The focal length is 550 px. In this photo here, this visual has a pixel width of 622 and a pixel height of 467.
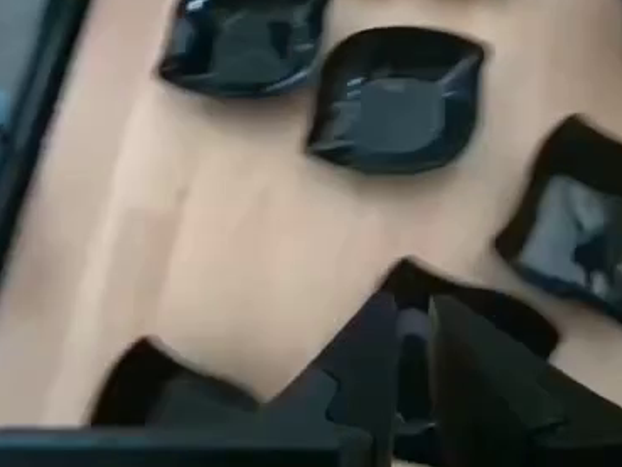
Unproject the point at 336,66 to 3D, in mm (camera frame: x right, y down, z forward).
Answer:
(15, -91, 302)

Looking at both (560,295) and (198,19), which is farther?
(198,19)

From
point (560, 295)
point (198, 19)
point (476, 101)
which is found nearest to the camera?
point (560, 295)

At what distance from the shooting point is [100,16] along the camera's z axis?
0.362m

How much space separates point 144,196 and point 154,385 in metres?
0.112

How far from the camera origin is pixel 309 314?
0.294 metres

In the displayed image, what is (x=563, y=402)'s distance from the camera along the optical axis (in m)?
0.062

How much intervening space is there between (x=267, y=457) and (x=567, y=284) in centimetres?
26.2

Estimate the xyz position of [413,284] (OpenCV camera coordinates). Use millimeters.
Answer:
(49, 24, 258)

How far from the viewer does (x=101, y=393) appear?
10.48 inches

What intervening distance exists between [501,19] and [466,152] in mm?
87

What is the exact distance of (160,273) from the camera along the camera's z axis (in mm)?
312

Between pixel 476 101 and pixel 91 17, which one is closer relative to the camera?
pixel 476 101

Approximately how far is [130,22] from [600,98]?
0.288 m

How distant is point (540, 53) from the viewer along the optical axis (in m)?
0.308

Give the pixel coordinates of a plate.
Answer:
[503, 316]

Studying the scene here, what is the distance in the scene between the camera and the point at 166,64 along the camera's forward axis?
1.044 feet

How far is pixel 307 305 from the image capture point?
295 mm
